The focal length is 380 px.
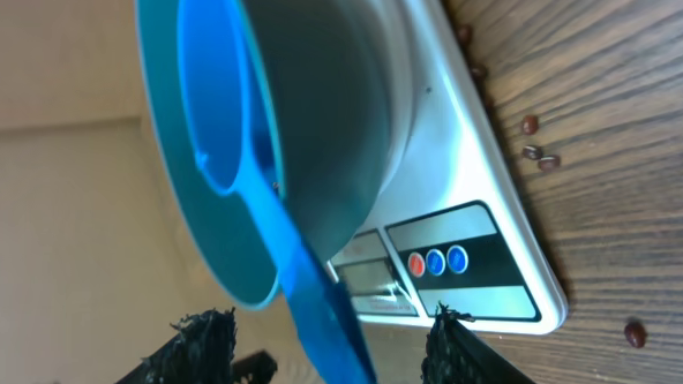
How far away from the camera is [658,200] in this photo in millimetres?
125

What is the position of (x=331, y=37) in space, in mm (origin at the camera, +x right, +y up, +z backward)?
(-3, 51, -124)

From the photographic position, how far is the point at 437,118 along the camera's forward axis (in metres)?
0.160

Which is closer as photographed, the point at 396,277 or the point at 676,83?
the point at 676,83

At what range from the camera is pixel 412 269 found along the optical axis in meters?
0.201

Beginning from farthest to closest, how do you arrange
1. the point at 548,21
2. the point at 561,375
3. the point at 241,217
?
the point at 241,217 → the point at 561,375 → the point at 548,21

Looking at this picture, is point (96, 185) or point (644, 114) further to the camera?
point (96, 185)

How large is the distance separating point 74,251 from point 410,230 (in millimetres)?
856

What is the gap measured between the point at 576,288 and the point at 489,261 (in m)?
0.035

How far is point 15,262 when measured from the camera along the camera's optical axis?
726 mm

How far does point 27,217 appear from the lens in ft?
2.472

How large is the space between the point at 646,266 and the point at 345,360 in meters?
0.114

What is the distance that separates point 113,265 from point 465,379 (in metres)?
0.925

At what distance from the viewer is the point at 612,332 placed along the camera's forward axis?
0.477 ft

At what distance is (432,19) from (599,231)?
0.105m

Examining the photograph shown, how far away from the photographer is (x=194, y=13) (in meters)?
0.188

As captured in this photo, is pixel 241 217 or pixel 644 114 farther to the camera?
pixel 241 217

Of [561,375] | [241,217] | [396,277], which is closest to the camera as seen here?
[561,375]

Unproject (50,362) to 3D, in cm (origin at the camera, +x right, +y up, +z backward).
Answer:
(-56.9, -33.4, -71.2)

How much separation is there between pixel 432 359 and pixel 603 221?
0.093m

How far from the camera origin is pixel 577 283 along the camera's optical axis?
0.497 ft

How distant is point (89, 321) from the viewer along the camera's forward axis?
76.5 centimetres

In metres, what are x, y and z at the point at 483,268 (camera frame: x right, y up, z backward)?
(0.062, -0.033, -0.164)
